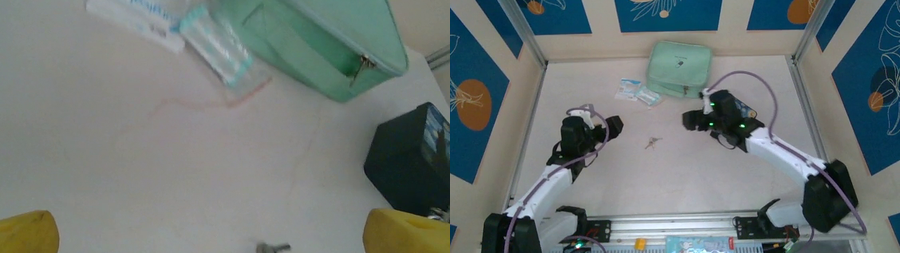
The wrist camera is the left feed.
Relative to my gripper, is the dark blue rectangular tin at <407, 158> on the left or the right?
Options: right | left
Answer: right
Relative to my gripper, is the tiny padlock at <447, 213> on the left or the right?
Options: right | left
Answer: right
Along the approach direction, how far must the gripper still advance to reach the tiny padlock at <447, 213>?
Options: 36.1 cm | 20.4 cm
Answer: 20.4 cm
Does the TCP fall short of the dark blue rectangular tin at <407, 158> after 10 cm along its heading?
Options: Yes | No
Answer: Yes
